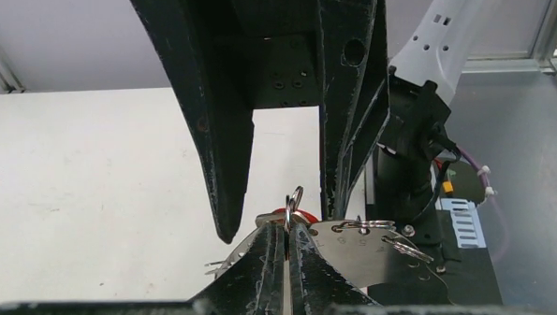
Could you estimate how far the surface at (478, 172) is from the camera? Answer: Roughly 500 millimeters
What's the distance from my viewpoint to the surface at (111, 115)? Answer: Roughly 700 millimeters
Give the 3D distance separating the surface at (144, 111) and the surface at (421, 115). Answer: Roughly 472 millimeters
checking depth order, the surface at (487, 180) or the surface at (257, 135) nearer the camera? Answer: The surface at (487, 180)
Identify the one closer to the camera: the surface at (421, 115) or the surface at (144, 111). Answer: The surface at (421, 115)
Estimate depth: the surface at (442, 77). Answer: Roughly 392 millimeters
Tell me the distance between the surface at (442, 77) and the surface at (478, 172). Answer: Roughly 172 millimeters
